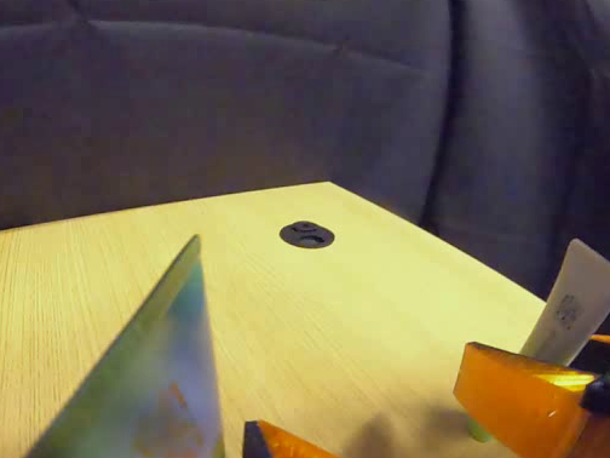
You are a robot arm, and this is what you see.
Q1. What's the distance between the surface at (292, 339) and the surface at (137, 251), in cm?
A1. 16.3 cm

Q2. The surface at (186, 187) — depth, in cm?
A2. 38.9 cm

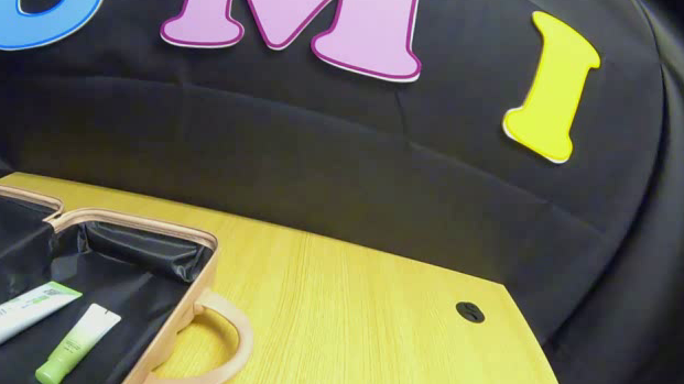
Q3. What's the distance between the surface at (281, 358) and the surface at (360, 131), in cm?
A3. 37.5 cm

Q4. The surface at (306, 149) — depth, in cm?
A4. 54.8 cm

